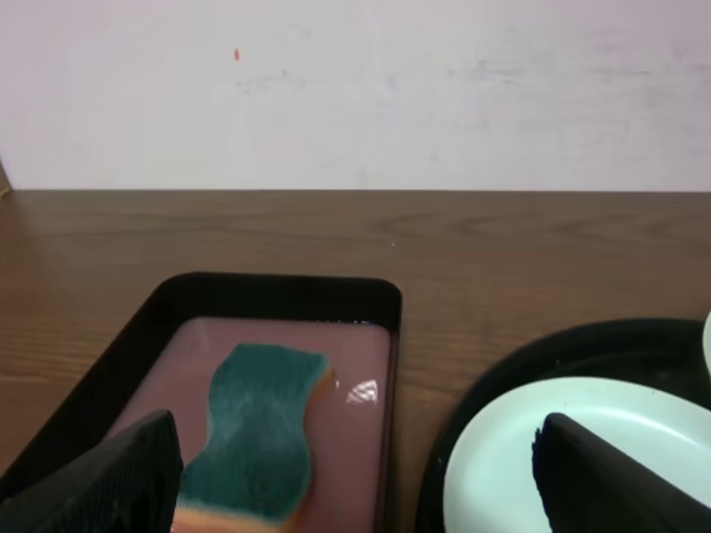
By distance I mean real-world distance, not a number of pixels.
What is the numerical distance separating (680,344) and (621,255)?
0.146m

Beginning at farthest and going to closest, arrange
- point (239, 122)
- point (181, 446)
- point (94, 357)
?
point (239, 122), point (94, 357), point (181, 446)

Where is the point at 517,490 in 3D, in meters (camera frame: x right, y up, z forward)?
(0.086, -0.119, 0.253)

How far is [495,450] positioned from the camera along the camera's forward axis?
0.268 metres

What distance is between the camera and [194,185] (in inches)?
24.78

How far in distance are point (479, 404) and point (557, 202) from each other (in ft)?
1.164

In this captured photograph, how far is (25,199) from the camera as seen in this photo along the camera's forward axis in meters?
0.637

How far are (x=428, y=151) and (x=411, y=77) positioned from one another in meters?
0.088

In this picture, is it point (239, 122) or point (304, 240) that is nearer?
point (304, 240)

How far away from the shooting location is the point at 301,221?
545 millimetres

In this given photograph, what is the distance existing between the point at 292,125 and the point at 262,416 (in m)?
0.394

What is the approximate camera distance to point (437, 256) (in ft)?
1.542

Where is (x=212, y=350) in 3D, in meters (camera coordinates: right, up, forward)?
(-0.107, -0.063, 0.361)

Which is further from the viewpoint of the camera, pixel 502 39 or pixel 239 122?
pixel 239 122

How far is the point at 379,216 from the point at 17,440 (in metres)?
0.383

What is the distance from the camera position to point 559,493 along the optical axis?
0.086m

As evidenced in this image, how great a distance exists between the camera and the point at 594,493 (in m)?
0.074

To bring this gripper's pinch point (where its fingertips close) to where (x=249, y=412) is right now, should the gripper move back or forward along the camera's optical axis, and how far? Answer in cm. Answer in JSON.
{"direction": "forward", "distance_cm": 17.8}

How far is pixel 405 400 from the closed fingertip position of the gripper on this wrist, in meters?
0.231

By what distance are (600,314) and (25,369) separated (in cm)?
44.6

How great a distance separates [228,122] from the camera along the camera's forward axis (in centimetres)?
57.9

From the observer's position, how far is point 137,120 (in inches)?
23.22

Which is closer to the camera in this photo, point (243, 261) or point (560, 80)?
point (243, 261)

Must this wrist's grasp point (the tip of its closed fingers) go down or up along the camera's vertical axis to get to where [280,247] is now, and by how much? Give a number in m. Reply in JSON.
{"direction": "up", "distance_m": 0.053}

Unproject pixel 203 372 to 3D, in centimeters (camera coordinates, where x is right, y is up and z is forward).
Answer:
(-10.8, -7.5, 34.1)

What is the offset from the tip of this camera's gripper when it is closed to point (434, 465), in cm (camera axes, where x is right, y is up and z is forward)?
(4.3, -7.4, 16.3)

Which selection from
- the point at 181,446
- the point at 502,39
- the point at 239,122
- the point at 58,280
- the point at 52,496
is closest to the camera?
the point at 52,496
